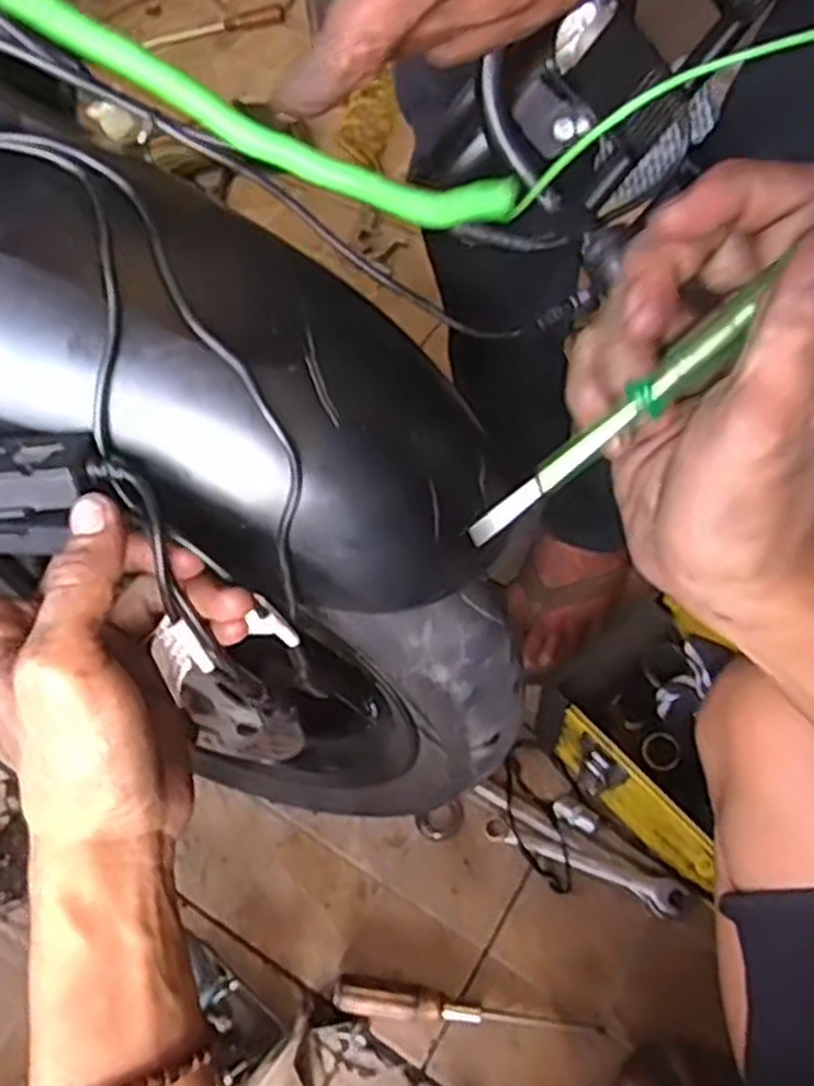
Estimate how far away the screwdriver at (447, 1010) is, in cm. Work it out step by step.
Edges: (330, 992), (608, 1032)
Actual span parallel to the image plane ≈ 22.1 cm
Span in the image = √((608 - 330)² + (1032 - 992)²) = 281 px
Focal length ≈ 870 px
Distance = focal length × actual span / span in the image = 870 × 22.1 / 281 = 68.4 cm
